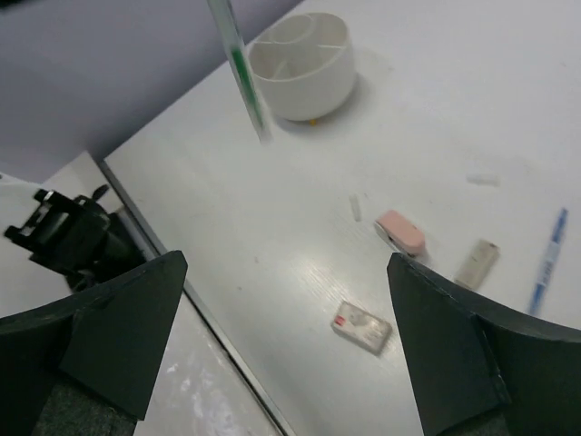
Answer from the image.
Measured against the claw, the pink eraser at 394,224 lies right.
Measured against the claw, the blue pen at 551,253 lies right.
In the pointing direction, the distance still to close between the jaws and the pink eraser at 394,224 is 16 cm.
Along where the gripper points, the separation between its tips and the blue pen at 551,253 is 12 cm.
